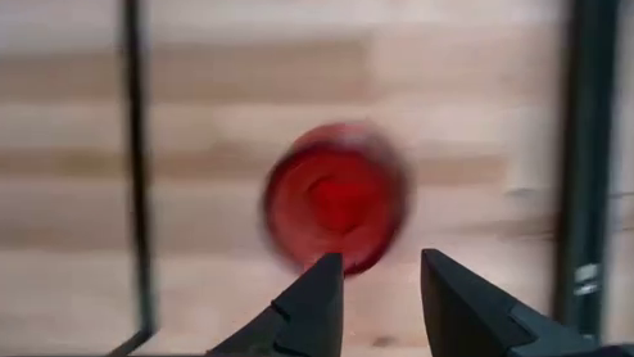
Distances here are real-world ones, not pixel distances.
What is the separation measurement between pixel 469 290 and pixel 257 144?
173 mm

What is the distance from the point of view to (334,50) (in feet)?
0.745

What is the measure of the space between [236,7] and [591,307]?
0.810ft

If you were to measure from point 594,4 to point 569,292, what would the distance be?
0.144 meters

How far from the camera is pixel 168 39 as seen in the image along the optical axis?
0.239 meters

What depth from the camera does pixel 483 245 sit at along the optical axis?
219 mm

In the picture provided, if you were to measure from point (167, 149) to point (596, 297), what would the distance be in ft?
0.803

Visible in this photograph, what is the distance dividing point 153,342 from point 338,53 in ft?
0.647

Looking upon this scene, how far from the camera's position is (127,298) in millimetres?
247

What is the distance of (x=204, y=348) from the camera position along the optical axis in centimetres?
24.2

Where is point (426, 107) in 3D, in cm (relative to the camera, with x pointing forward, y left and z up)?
(22.1, -5.9, 3.8)

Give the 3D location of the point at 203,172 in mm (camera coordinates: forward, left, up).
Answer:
(239, 63, 3)

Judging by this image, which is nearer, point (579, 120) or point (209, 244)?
point (579, 120)

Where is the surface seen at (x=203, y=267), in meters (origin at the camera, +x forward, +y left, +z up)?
(0.241, 0.065, -0.051)

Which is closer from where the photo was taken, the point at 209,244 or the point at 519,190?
the point at 519,190

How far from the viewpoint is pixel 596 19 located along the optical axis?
0.646 ft

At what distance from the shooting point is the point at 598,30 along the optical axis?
197 mm

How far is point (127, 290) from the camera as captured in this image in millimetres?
247

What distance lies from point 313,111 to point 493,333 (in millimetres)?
181

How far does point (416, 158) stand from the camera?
223mm

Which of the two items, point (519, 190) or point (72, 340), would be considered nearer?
point (519, 190)
